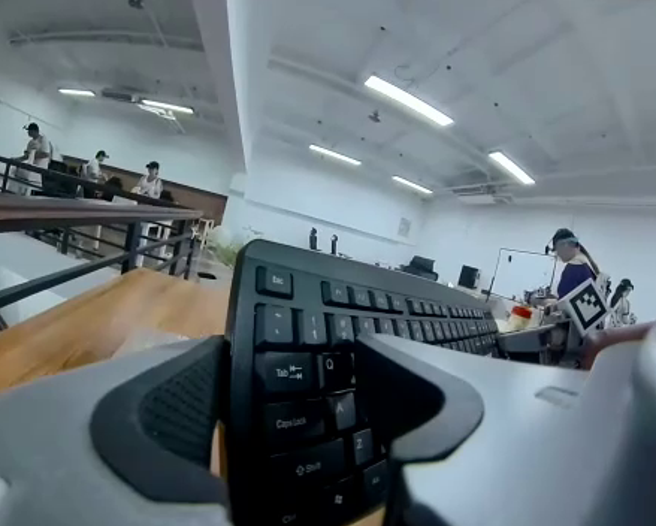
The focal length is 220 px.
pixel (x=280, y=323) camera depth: 110 mm
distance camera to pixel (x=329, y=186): 5872 mm
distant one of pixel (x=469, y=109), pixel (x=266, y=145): Pixel (x=266, y=145)
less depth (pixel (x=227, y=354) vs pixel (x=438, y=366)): Pixel (x=438, y=366)
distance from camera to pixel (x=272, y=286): 112 mm
